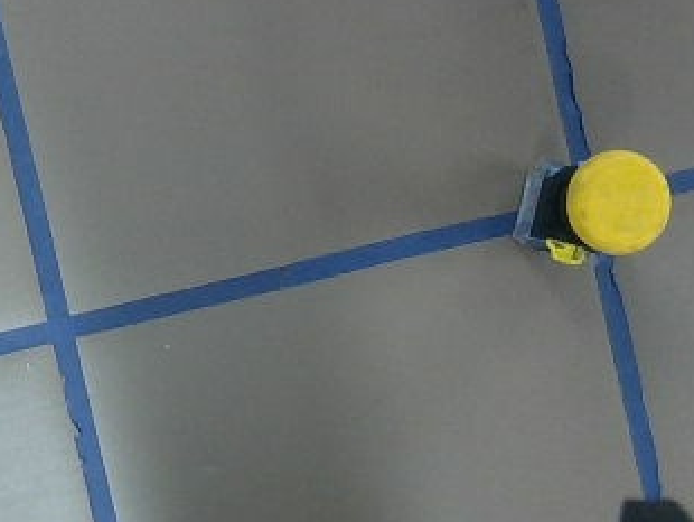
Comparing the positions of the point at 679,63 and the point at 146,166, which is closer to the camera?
the point at 146,166

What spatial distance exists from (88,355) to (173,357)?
37mm

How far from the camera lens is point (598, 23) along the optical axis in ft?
1.573

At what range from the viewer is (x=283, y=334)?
1.506 feet

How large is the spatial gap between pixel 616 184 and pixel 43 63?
0.239 meters

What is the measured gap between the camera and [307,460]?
46.2 cm

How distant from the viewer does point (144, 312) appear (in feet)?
1.474

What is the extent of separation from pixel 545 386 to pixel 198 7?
226mm

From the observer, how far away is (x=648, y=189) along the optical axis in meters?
0.403

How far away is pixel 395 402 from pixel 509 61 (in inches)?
6.23

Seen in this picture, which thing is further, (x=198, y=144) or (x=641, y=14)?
(x=641, y=14)

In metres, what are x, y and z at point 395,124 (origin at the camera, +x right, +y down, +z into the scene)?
(0.021, -0.060, 0.466)

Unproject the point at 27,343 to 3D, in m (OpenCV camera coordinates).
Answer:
(-0.138, 0.036, 0.442)

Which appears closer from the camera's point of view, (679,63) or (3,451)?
(3,451)

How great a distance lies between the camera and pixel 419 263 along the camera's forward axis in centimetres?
46.8

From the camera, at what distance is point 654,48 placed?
48.4 centimetres

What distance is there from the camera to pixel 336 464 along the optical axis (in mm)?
464

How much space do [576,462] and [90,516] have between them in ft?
0.710

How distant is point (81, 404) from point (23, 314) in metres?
0.046

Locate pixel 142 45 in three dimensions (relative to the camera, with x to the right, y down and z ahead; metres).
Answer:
(-0.089, -0.093, 0.448)

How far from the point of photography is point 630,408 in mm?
484
